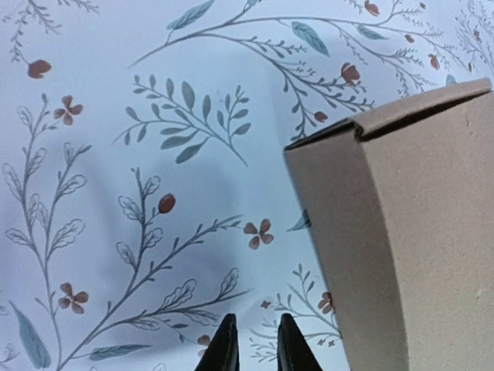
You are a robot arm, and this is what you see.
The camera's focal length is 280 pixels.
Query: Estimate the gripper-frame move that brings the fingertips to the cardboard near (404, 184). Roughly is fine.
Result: Right 2 inches; up 2 inches; forward 0 inches.
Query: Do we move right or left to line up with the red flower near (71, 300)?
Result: Left.
